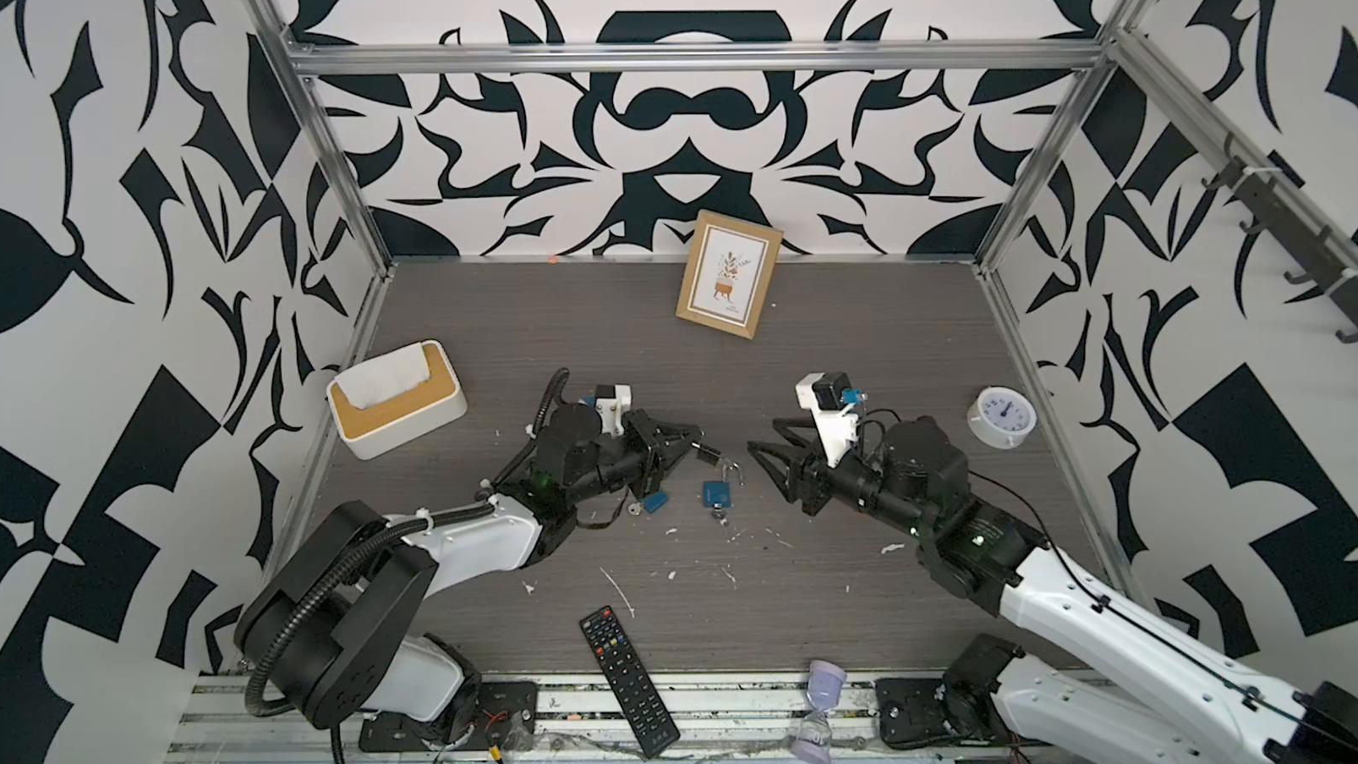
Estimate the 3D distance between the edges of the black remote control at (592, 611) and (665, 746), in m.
0.17
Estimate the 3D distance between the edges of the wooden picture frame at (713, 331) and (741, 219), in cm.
19.8
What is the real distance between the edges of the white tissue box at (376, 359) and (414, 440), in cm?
14.0
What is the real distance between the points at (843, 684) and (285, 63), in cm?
113.4
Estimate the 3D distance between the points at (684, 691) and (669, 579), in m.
0.13
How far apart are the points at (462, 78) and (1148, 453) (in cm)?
114.1
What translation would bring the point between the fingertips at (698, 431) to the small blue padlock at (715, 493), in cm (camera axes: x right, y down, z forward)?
3.2, 10.6, 10.1
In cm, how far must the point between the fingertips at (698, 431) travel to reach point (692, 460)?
15.2
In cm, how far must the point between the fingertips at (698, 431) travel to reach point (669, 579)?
21.1
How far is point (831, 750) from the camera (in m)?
0.72
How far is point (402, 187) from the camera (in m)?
1.15
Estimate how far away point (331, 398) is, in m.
0.97
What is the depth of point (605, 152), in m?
1.10
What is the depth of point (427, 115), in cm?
104.5
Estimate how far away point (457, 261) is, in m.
1.28
